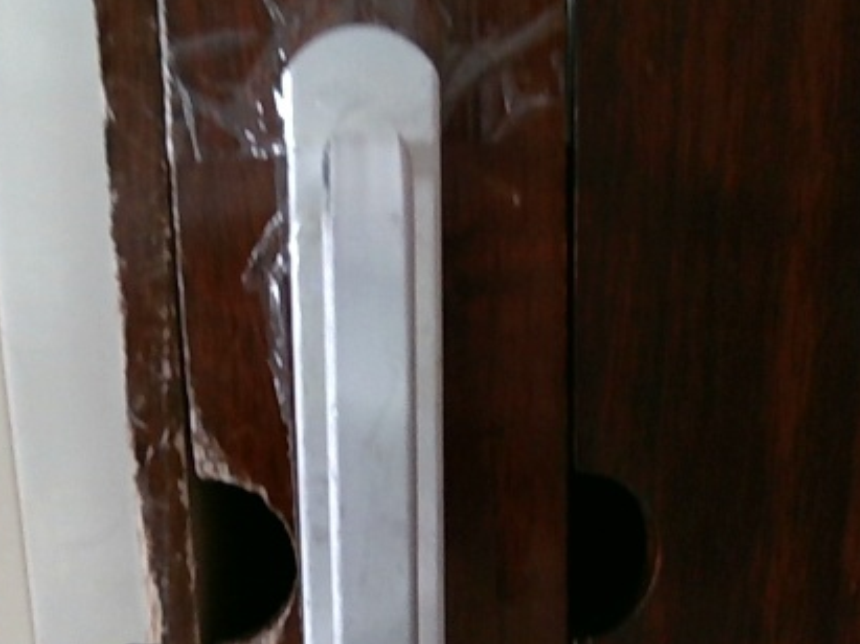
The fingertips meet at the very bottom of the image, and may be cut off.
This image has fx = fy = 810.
[request] In the wrist camera, up or down from the end effector centerline, how far is the long white-silver bar handle? Report lengths in centimetres.
[reply] up: 3.9
[request] Is the long white-silver bar handle left or right of the gripper, and by how much? Report lengths in centimetres.
[reply] right: 0.3
